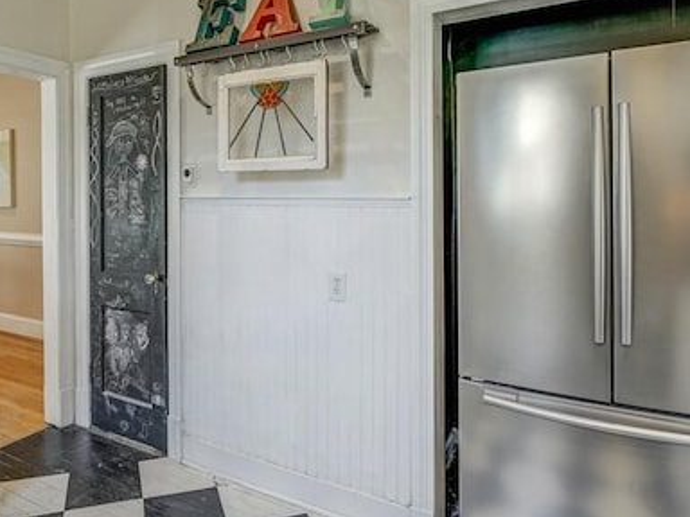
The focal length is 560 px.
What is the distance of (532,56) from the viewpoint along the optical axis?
242 cm

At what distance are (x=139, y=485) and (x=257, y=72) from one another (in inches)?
78.0

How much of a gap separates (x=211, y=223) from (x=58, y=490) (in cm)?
141

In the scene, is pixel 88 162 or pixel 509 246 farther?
pixel 88 162

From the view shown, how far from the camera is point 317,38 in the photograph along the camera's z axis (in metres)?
2.19

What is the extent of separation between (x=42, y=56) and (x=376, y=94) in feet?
6.45

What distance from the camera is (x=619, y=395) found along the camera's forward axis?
6.07 ft

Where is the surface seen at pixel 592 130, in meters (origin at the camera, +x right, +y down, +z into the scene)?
(0.74, -0.40, 1.79)

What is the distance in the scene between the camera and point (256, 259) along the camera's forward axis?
8.43 feet

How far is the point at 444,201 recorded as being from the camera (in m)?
2.39

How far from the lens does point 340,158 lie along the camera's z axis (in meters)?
2.34

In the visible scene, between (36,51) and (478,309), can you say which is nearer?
(478,309)

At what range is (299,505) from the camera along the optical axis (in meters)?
2.56

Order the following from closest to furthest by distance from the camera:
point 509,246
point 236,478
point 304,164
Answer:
point 509,246
point 304,164
point 236,478

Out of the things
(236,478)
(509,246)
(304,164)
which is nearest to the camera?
(509,246)

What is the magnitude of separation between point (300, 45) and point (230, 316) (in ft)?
4.21

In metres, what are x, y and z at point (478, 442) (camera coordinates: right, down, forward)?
(0.45, 0.63, 2.08)

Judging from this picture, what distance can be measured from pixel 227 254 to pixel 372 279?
75 centimetres

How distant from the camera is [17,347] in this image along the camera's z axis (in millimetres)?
4786

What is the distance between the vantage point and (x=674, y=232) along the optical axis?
1.74 meters

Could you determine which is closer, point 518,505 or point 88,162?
point 518,505

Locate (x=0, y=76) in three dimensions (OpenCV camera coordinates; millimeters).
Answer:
(-3293, -1741, 4903)

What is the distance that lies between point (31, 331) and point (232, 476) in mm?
3334
